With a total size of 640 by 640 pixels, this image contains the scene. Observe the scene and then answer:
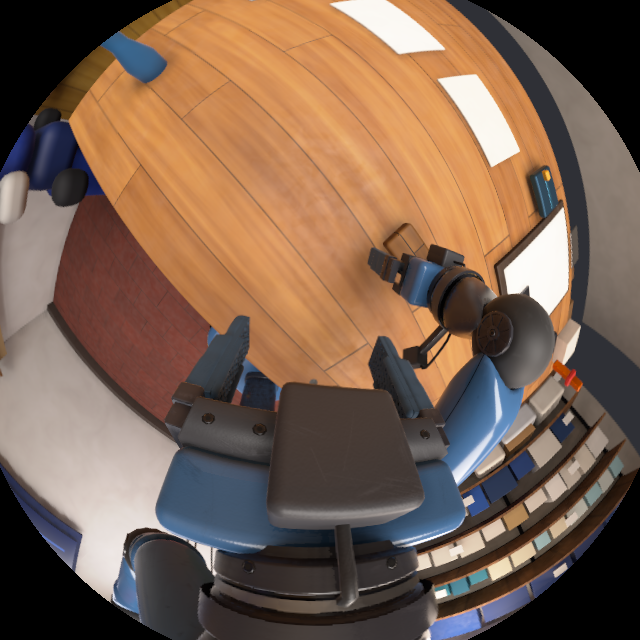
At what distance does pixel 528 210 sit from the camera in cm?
30.0

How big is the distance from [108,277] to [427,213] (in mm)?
1784

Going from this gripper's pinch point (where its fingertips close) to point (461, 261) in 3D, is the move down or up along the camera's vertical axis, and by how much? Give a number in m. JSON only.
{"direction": "up", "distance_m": 0.083}

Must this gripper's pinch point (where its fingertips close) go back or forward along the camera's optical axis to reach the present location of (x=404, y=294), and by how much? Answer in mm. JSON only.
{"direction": "forward", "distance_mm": 63}

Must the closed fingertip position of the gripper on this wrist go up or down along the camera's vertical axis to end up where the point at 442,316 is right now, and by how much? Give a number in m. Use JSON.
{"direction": "up", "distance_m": 0.020}

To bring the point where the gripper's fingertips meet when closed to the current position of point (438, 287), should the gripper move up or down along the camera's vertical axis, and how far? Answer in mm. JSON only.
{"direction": "up", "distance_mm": 48}

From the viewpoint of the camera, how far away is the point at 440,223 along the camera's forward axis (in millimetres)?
320

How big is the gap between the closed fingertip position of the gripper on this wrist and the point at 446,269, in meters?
0.154

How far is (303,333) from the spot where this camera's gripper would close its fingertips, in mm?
241

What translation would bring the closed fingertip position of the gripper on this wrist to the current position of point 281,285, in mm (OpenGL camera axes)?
(-60, 75, -194)

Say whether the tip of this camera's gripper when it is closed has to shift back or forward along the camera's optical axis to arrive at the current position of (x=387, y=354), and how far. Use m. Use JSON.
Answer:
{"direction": "back", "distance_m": 0.023}

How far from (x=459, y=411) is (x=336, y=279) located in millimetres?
280

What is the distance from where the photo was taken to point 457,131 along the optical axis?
0.231 metres

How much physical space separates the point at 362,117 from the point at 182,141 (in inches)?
11.96

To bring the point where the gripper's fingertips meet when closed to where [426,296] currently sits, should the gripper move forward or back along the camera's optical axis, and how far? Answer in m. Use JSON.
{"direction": "forward", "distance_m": 0.049}

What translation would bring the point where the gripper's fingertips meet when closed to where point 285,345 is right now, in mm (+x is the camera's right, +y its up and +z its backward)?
(-61, -33, -248)

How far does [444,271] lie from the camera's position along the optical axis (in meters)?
0.187

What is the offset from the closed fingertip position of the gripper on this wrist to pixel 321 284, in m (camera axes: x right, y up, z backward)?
(0.008, 0.077, -0.200)

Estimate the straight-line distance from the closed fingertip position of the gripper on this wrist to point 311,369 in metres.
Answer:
0.294

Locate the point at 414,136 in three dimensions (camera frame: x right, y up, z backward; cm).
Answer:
(16.4, 31.9, -24.4)
